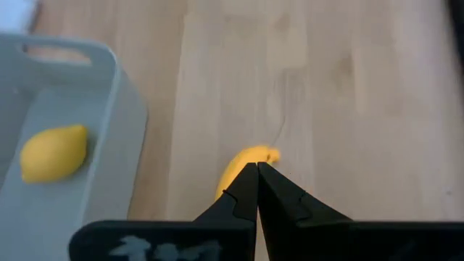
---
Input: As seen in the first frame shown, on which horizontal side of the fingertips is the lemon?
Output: left
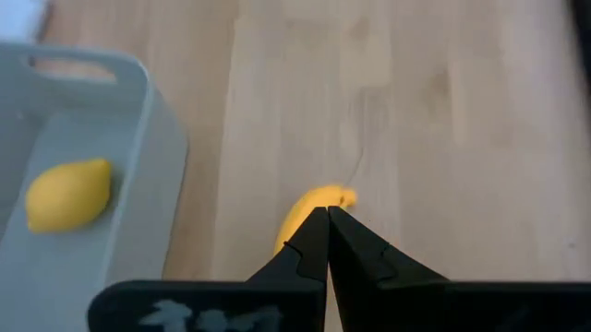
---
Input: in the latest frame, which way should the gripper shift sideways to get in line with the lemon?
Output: left
